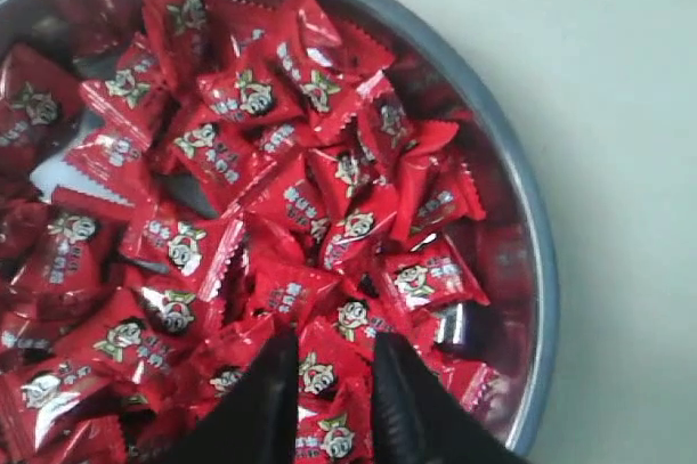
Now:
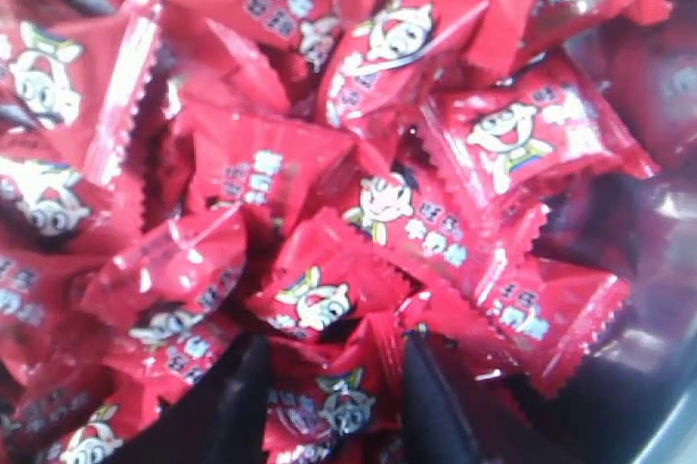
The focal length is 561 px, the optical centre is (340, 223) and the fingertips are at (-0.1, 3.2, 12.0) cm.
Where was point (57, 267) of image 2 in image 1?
[178, 346]
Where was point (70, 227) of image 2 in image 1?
[183, 327]
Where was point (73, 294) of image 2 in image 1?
[182, 362]
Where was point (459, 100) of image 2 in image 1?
[390, 260]
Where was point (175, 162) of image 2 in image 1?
[242, 290]
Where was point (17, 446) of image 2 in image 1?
out of view
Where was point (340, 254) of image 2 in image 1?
[328, 345]
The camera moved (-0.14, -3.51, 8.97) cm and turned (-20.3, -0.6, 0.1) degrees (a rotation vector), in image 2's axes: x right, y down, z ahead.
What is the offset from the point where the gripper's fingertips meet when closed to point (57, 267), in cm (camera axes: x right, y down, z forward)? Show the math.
Same point in image 1: (178, 346)
Lens distortion: small
Without the rotation = (178, 346) rotated by (20.3, 0.6, -0.1) degrees = (187, 145)
Shift in x = 187 - 57 = 130 px
Pixels from centre = 187 - 340 = -153 px
Depth = (focal length * move right - pixels from centre * move ahead) / shift = (561 * (-0.14) - (-153) * 8.97) / 130 = (-78.54 - (-1372.41)) / 130 = 1293.87 / 130 = 10.0 cm
Right of the camera = (x - centre x) * depth / focal length = (57 - 340) * 10.0 / 561 = -5.0 cm
Down from the camera = (y - centre y) * depth / focal length = (267 - 223) * 10.0 / 561 = 0.8 cm
From the fingertips = (right, down, depth) - fingertips = (-5.0, 0.8, 10.0) - (-0.1, 3.2, 12.0) = (-4.9, -2.4, -2.0) cm
Is that point where the fingertips would close? no
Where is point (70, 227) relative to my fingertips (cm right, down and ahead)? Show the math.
Same point in image 1: (183, 327)
Lens distortion: small
Without the rotation = (183, 327) rotated by (20.3, 0.6, -0.1) degrees = (190, 126)
Shift in x = 190 - 70 = 120 px
Pixels from centre = 190 - 340 = -150 px
Depth = (focal length * move right - pixels from centre * move ahead) / shift = (561 * (-0.14) - (-150) * 8.97) / 120 = (-78.54 - (-1345.5)) / 120 = 1266.96 / 120 = 10.6 cm
Right of the camera = (x - centre x) * depth / focal length = (70 - 340) * 10.6 / 561 = -5.1 cm
Down from the camera = (y - centre y) * depth / focal length = (227 - 223) * 10.6 / 561 = 0.1 cm
From the fingertips = (right, down, depth) - fingertips = (-5.1, 0.1, 10.6) - (-0.1, 3.2, 12.0) = (-5.0, -3.1, -1.4) cm
Is that point where the fingertips would close? no
